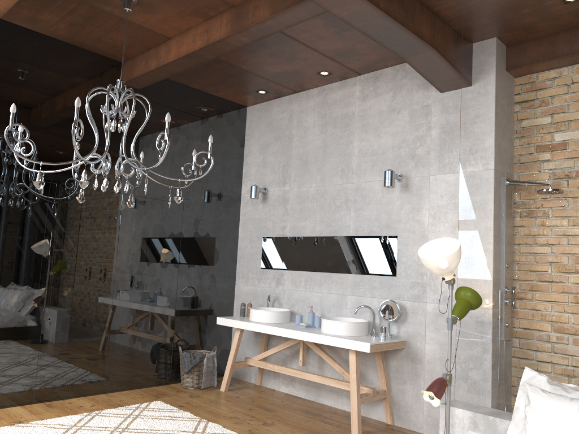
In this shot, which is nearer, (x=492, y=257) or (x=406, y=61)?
(x=492, y=257)

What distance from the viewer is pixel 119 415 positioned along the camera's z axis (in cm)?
426

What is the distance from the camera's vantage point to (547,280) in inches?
124

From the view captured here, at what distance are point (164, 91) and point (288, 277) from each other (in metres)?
2.48

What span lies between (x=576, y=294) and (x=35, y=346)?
14.2ft

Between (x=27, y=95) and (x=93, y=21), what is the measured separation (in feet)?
3.00

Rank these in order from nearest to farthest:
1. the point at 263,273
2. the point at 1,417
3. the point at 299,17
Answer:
the point at 299,17 → the point at 1,417 → the point at 263,273

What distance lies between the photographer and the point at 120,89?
386 centimetres

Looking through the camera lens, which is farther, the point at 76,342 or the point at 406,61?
the point at 76,342

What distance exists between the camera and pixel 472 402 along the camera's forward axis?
11.1ft

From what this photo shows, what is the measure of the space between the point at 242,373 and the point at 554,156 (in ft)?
13.7

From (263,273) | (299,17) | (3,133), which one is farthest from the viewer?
(263,273)

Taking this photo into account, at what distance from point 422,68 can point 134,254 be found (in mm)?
3342

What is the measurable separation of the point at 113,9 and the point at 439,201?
3.19 metres

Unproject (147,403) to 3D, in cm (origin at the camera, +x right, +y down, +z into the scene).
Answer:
(-132, 174, 468)

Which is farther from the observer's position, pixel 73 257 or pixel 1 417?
pixel 73 257

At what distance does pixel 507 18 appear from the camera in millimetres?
3515

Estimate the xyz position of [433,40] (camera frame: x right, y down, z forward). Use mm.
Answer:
(1108, -1356, 3847)

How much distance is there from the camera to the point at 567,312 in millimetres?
3044

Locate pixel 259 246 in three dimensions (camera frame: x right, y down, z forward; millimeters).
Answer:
(-353, 346, 5960)

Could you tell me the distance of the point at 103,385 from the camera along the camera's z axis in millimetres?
4950

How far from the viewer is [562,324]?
10.0ft

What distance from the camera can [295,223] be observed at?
5.59m
